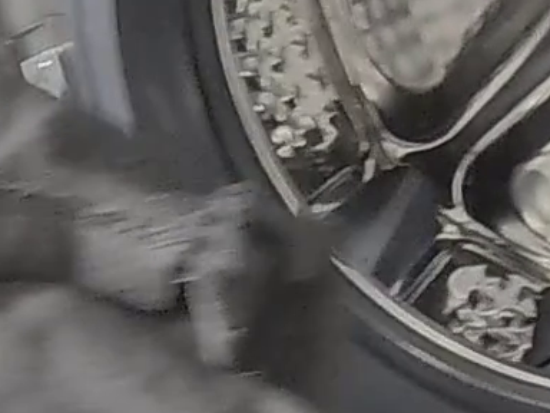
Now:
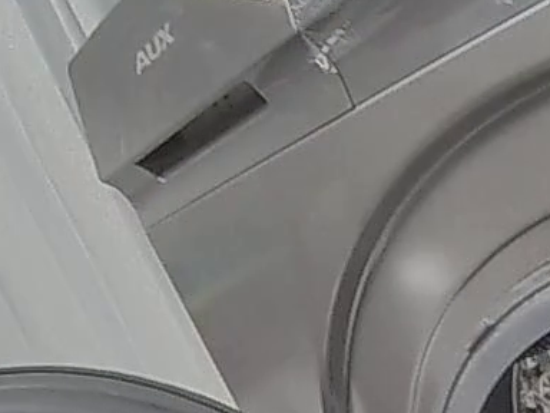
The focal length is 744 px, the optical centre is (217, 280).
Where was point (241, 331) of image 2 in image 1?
out of view
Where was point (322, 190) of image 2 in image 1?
out of view
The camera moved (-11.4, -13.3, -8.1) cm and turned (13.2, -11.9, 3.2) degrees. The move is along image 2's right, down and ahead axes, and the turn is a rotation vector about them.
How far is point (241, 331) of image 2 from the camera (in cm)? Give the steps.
Same point in image 1: out of view, so can't triangulate
Depth ≈ 46.4 cm
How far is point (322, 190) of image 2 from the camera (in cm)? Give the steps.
Same point in image 1: out of view, so can't triangulate
Depth ≈ 35.8 cm
